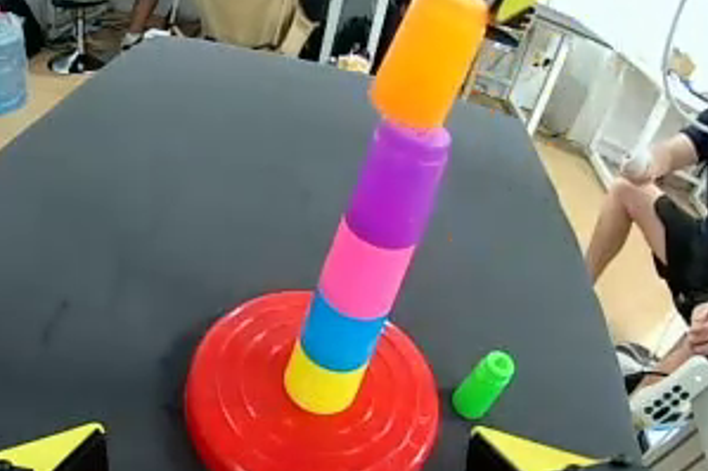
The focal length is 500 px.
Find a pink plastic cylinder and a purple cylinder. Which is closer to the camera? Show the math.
Pink plastic cylinder: pixel (361, 275), depth: about 22.9 cm
Purple cylinder: pixel (396, 181), depth: about 19.8 cm
Depths: 19.8 < 22.9
Closer: purple cylinder
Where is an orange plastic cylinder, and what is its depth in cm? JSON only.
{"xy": [439, 39], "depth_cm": 15.7}
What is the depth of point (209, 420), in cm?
28.4
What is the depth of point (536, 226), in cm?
56.5
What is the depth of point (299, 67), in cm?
81.9
